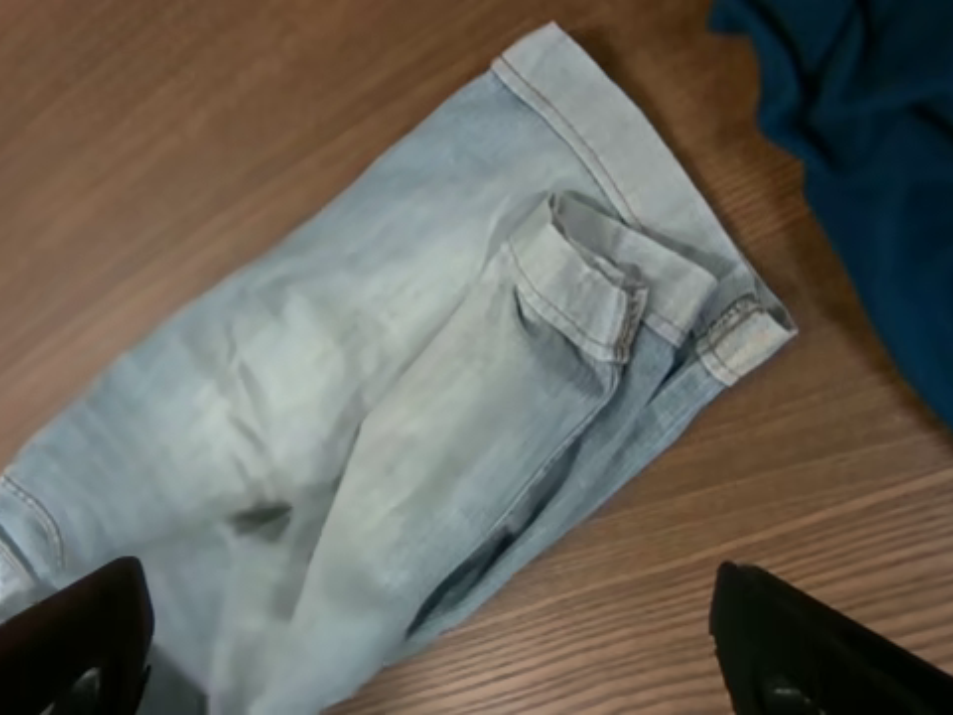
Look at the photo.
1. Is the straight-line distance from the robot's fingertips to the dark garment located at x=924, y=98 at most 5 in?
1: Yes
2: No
2: No
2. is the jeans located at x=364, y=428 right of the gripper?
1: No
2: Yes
1: No
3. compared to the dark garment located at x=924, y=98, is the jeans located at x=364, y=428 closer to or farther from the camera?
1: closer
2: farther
2: farther
